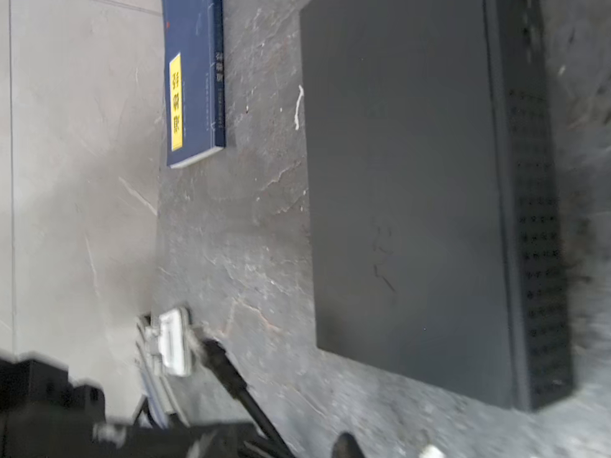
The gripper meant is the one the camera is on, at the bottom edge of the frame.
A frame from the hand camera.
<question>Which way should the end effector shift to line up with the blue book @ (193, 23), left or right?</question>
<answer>left</answer>
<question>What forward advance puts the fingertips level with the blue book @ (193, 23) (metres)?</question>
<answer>around 0.377m</answer>
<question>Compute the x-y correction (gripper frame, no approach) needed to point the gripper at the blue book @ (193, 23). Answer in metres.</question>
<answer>0.081m to the left, 0.058m up</answer>
